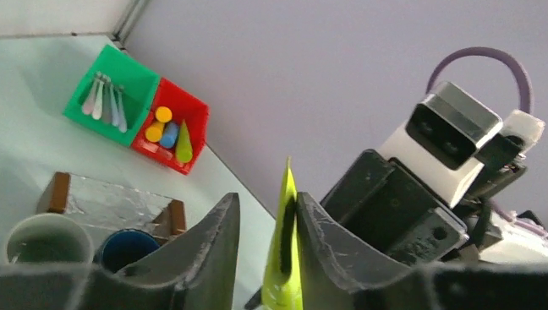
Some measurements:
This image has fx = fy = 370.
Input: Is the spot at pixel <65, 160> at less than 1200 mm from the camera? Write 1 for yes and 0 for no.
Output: 1
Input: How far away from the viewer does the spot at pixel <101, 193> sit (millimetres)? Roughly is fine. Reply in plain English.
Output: Maybe 589 mm.
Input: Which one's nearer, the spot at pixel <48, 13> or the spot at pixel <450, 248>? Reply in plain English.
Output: It looks like the spot at pixel <450, 248> is nearer.
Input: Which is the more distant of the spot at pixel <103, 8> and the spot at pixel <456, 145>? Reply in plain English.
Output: The spot at pixel <103, 8>, I'd say.
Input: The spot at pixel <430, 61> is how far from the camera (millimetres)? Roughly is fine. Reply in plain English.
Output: Maybe 707 mm.
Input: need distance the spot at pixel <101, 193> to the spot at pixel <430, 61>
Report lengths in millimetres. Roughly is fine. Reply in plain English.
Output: Estimated: 646 mm.
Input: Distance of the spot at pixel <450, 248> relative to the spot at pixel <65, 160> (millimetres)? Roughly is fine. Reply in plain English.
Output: Roughly 575 mm in a straight line.
